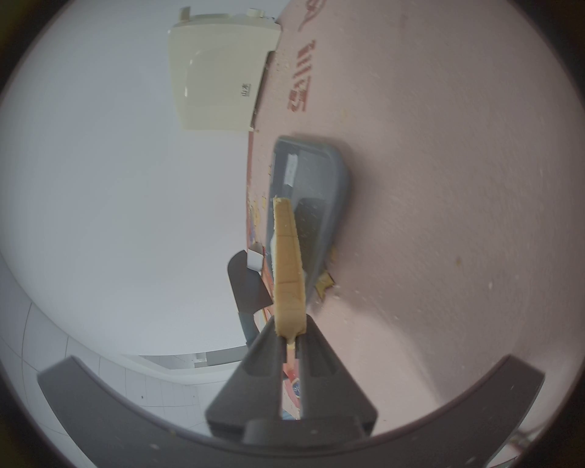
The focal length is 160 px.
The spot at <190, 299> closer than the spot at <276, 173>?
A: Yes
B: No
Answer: B
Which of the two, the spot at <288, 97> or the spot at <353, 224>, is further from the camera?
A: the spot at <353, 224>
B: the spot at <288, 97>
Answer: B
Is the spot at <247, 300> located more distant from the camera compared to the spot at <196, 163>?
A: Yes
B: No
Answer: B
